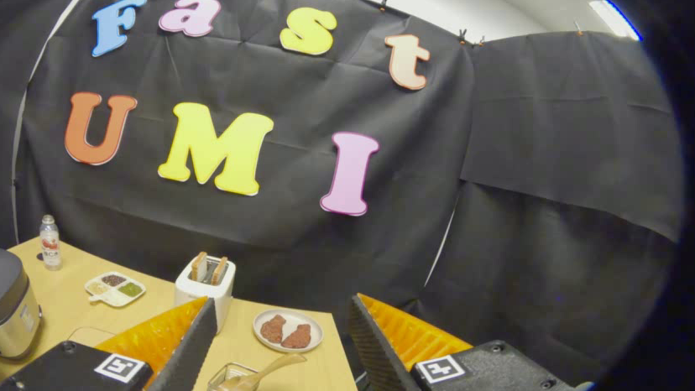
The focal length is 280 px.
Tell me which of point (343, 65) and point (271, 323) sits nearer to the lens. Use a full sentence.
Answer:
Between point (271, 323) and point (343, 65), the nearer to the camera turns out to be point (271, 323).
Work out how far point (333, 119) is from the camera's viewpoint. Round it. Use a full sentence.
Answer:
The depth of point (333, 119) is 95 cm.
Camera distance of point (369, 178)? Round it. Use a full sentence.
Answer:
The camera is separated from point (369, 178) by 97 cm.
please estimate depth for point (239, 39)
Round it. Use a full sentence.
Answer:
From the viewpoint of this photo, point (239, 39) is 83 cm away.
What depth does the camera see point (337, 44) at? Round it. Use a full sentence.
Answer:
Point (337, 44) lies at roughly 95 cm from the camera.
